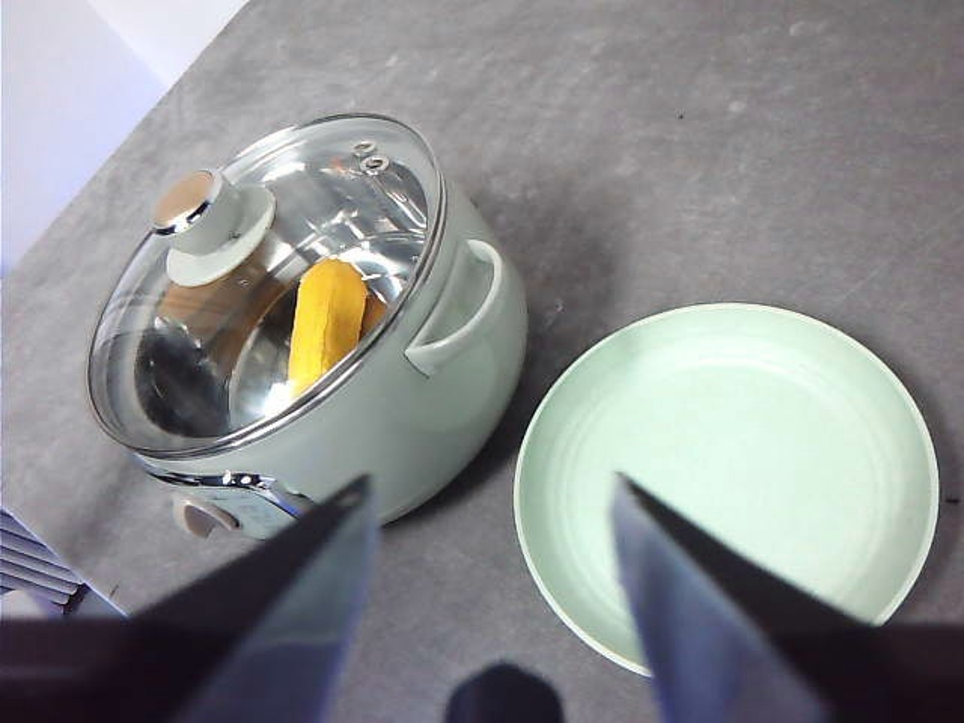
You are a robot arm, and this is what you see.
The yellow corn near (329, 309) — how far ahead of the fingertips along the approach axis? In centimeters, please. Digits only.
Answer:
29.9
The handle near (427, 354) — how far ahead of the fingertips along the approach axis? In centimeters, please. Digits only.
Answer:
18.9
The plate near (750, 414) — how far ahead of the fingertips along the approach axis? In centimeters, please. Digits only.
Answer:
21.3
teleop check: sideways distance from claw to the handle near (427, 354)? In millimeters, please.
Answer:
left by 32
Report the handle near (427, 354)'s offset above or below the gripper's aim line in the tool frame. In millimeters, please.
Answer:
down by 43
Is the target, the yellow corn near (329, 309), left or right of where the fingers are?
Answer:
left
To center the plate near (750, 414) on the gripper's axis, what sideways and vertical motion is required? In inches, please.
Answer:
right by 5.4, then down by 3.4
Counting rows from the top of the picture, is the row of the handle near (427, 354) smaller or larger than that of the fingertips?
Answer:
smaller
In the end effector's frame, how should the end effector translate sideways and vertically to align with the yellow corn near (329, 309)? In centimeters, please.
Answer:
left by 10.4, then down by 5.4
